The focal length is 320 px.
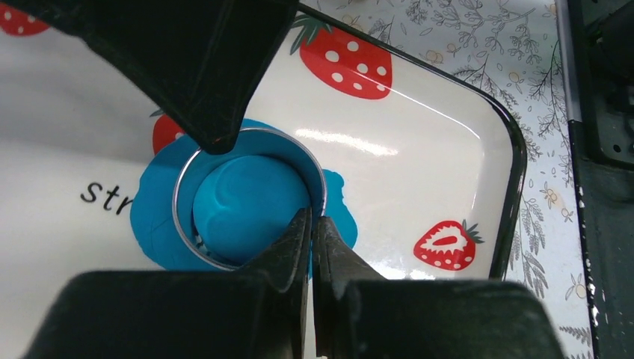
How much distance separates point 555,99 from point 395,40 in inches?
5.37

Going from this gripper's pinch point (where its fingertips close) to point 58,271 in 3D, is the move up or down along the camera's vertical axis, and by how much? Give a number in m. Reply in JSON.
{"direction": "down", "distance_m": 0.025}

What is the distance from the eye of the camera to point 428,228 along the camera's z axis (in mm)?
199

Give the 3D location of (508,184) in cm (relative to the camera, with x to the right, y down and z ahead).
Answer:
(13.1, 0.1, 22.1)

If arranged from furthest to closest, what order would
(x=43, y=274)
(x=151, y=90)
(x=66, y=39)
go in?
(x=66, y=39), (x=43, y=274), (x=151, y=90)

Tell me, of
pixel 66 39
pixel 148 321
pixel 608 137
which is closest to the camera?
pixel 148 321

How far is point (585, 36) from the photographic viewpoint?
0.262m

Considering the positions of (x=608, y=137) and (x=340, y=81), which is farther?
(x=608, y=137)

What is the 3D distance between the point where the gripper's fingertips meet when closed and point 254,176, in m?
0.052

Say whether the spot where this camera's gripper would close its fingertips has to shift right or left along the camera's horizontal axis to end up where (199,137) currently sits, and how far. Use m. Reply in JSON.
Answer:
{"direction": "left", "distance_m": 0.048}

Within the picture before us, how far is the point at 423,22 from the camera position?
0.815 feet

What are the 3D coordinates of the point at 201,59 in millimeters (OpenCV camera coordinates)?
(-41, -43, 111)

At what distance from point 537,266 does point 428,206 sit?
3.31 inches

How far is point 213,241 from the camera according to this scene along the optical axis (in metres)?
0.169

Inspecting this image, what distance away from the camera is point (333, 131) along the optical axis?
205mm

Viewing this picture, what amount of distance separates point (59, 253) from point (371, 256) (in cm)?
16.4

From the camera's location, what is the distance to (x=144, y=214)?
16.8 centimetres

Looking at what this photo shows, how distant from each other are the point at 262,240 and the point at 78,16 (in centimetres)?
12.2

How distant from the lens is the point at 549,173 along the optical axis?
0.755 ft

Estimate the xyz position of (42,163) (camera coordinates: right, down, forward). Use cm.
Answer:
(-14.8, -1.0, 17.0)

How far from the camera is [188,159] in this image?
0.163 m

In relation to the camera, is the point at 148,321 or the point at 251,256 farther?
the point at 251,256

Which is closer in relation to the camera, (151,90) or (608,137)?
(151,90)

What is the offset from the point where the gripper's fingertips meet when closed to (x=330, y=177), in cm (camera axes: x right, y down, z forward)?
(1.0, -2.2, 4.7)

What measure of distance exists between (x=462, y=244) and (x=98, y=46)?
0.669 feet

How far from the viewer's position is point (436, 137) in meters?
0.218

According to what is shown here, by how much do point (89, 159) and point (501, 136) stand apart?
265mm
